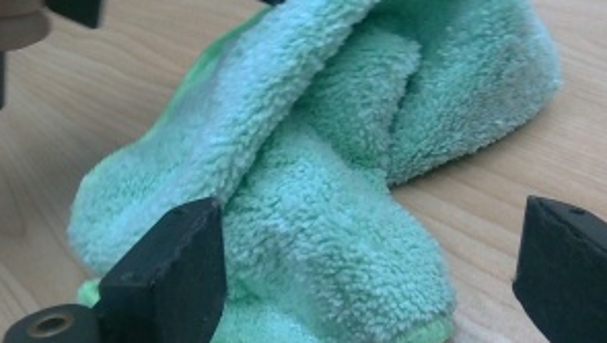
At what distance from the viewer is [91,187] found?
0.498ft

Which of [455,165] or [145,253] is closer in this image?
[145,253]

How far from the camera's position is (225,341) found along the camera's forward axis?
13.4cm

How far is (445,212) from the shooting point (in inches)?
6.17

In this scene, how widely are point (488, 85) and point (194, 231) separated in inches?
4.66

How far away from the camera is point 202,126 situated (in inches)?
4.76

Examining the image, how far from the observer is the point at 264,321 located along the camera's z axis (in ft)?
0.43

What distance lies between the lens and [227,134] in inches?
4.40

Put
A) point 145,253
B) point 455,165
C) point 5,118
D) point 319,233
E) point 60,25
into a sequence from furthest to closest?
point 60,25
point 5,118
point 455,165
point 319,233
point 145,253

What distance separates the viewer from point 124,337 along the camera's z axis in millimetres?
66

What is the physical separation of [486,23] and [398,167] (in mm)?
56

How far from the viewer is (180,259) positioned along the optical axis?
0.07 meters

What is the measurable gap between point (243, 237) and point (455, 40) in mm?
96

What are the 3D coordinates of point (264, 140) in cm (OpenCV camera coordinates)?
(-1.0, -0.8, 11.7)

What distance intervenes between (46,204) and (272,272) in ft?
0.49

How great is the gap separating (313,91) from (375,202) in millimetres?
43

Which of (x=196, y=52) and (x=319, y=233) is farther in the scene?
(x=196, y=52)

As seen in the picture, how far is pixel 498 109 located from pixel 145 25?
10.75 inches

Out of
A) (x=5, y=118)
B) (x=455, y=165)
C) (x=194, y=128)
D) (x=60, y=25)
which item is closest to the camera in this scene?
(x=194, y=128)

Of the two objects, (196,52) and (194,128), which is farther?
(196,52)

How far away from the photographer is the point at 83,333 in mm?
61

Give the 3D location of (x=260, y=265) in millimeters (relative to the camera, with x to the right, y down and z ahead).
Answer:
(-11, 25, 117)

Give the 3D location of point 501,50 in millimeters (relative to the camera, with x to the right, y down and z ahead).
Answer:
(66, -41, 149)
